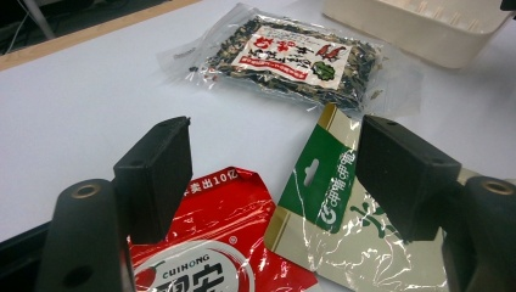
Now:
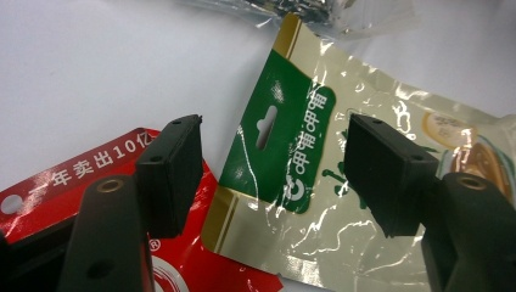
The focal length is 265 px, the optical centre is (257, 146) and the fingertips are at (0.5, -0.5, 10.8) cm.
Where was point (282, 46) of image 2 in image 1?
[324, 122]
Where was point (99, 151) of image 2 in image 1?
[205, 178]
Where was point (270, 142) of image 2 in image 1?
[313, 182]
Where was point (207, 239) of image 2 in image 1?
[267, 240]
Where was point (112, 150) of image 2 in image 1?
[212, 178]
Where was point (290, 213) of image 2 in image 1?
[325, 231]
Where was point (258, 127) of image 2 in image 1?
[306, 171]
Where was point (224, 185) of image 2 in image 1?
[281, 206]
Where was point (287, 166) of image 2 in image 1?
[324, 199]
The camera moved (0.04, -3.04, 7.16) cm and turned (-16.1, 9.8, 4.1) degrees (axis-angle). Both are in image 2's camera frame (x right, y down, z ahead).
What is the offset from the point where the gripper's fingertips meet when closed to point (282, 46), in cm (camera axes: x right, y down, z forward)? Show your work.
Same point in image 1: (324, 122)
Lens distortion: small
With the camera's turn undone = (324, 122) rotated by (16.1, -9.8, -4.1) degrees = (275, 41)
Parallax in x = 275 - 282 = -7 px, too small to triangulate
Depth ≈ 14.1 cm
Right of the camera = (x - centre x) * depth / focal length = (282 - 257) * 14.1 / 265 = 1.3 cm
Down from the camera = (y - centre y) * depth / focal length = (46 - 146) * 14.1 / 265 = -5.3 cm
From the fingertips = (right, down, depth) - fingertips = (1.3, -5.3, 14.1) - (0.5, -0.5, 10.8) = (0.8, -4.8, 3.3) cm
If I closed now, would that point be between the fingertips? no
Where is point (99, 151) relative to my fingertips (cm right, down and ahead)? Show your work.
Same point in image 1: (205, 178)
Lens distortion: small
With the camera's turn undone = (205, 178) rotated by (16.1, -9.8, -4.1) degrees = (155, 108)
Parallax in x = 155 - 99 = 56 px
Pixels from centre = 155 - 257 = -102 px
Depth = (focal length * move right - pixels from centre * move ahead) / parallax = (265 * 0.04 - (-102) * 7.16) / 56 = (10.6 - (-730.32)) / 56 = 740.92 / 56 = 13.2 cm
Right of the camera = (x - centre x) * depth / focal length = (99 - 257) * 13.2 / 265 = -7.9 cm
Down from the camera = (y - centre y) * depth / focal length = (151 - 146) * 13.2 / 265 = 0.2 cm
From the fingertips = (right, down, depth) - fingertips = (-7.9, 0.2, 13.2) - (0.5, -0.5, 10.8) = (-8.4, 0.7, 2.4) cm
If I closed now, would that point be between the fingertips? no
